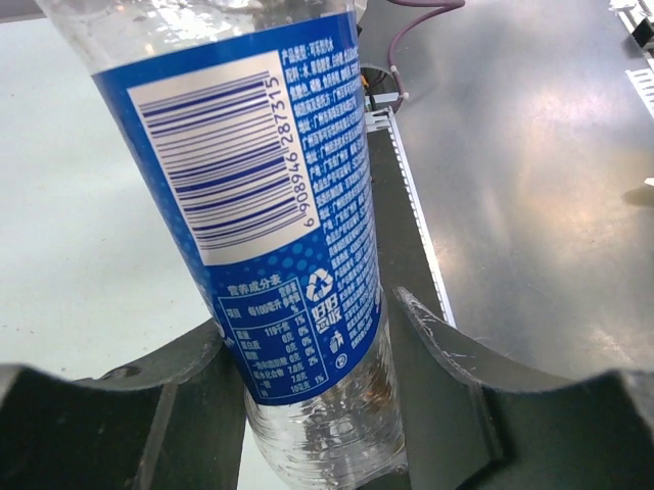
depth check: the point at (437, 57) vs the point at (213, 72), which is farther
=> The point at (437, 57).
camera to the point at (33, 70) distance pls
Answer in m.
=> Approximately 0.551 metres.
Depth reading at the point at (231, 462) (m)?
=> Approximately 0.104 metres.
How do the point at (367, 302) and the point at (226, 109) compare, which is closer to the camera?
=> The point at (226, 109).
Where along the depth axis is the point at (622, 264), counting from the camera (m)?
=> Approximately 0.446 metres.
